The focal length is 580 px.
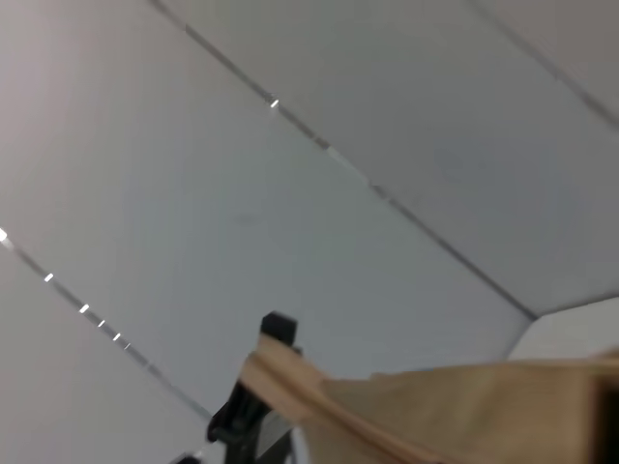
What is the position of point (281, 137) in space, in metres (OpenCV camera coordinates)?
(-0.053, -0.148, 0.905)

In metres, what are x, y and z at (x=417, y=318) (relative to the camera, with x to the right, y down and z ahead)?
(0.149, 0.126, 0.863)

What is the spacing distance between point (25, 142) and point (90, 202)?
0.126 metres

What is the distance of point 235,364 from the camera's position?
80.3cm

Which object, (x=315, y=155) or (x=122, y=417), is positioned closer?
(x=122, y=417)

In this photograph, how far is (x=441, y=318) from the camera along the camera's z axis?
2.850 ft

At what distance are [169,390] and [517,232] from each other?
0.520 metres

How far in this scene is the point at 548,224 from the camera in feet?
2.575

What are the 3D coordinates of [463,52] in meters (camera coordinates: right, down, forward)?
(0.175, -0.215, 0.700)

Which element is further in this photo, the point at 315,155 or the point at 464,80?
the point at 315,155

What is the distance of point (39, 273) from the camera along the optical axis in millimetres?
791

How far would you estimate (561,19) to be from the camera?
58.5 centimetres

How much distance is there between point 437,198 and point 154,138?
428 mm

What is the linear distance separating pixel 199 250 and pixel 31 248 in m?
0.221

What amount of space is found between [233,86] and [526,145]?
445 mm

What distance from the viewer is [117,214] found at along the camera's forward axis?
83.1 cm

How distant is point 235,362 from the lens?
0.804m

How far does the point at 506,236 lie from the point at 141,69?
1.947 ft

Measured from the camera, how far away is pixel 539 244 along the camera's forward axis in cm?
81.3

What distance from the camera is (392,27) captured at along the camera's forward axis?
0.736 meters
